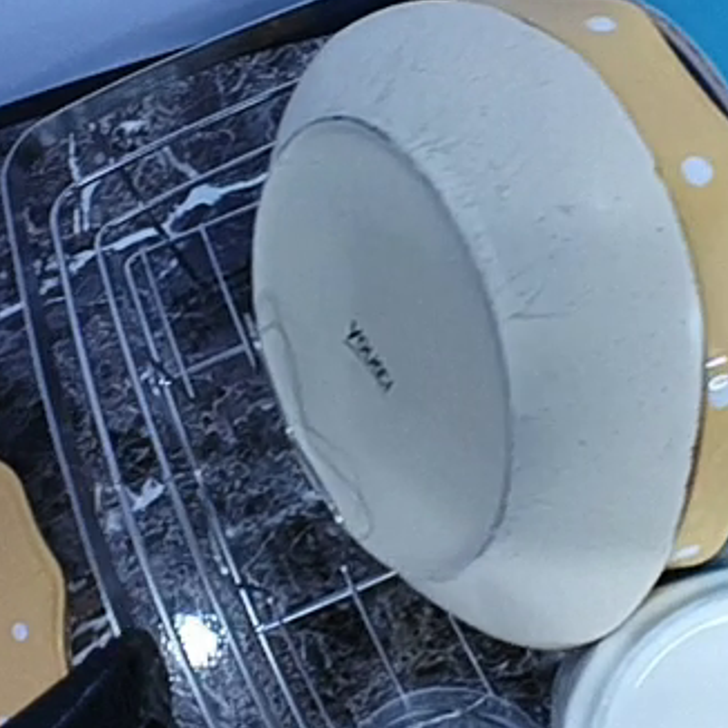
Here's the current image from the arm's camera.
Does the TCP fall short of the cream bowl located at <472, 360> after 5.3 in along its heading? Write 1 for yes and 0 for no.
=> 0
